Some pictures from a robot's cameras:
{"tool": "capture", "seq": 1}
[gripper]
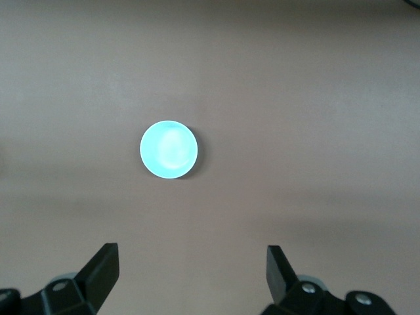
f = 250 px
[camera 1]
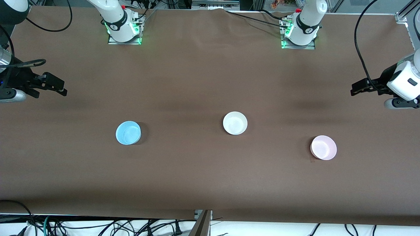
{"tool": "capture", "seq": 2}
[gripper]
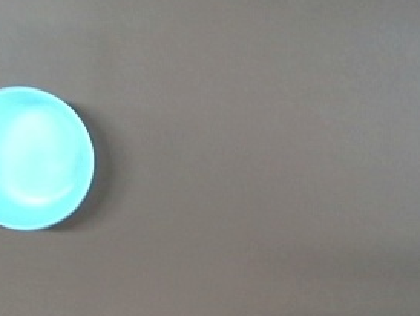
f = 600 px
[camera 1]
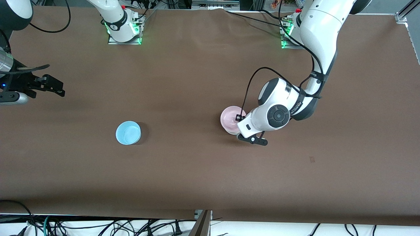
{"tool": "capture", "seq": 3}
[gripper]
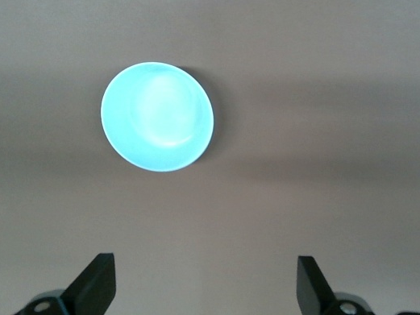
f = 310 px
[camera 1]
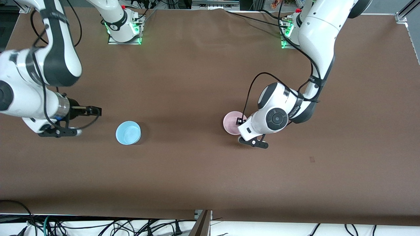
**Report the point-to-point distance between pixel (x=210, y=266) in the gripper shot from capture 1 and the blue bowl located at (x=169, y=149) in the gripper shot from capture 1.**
As the crow flies, pixel (x=210, y=266) in the gripper shot from capture 1 to the blue bowl located at (x=169, y=149) in the gripper shot from capture 1 is 0.285 m.

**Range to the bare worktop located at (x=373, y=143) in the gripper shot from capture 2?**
Along the camera's viewing axis, the bare worktop located at (x=373, y=143) in the gripper shot from capture 2 is 0.552 m out.

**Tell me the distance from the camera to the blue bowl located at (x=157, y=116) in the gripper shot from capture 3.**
The blue bowl located at (x=157, y=116) in the gripper shot from capture 3 lies at roughly 0.375 m from the camera.

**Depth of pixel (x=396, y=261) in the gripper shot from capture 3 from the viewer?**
Pixel (x=396, y=261) in the gripper shot from capture 3 appears at a camera distance of 0.424 m.

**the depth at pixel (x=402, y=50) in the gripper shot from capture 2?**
From where the picture was taken, pixel (x=402, y=50) in the gripper shot from capture 2 is about 0.549 m away.

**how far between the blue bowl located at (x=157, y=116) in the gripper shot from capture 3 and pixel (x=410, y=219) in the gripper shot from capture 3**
The actual distance between the blue bowl located at (x=157, y=116) in the gripper shot from capture 3 and pixel (x=410, y=219) in the gripper shot from capture 3 is close to 0.355 m.

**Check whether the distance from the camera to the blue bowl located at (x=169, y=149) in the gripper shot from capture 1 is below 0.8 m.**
yes

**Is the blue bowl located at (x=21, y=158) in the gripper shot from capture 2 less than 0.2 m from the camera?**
no

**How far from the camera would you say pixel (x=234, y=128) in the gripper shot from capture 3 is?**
The range from the camera to pixel (x=234, y=128) in the gripper shot from capture 3 is 0.376 m.

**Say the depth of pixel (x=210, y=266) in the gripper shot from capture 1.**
Seen from the camera, pixel (x=210, y=266) in the gripper shot from capture 1 lies at a depth of 0.585 m.

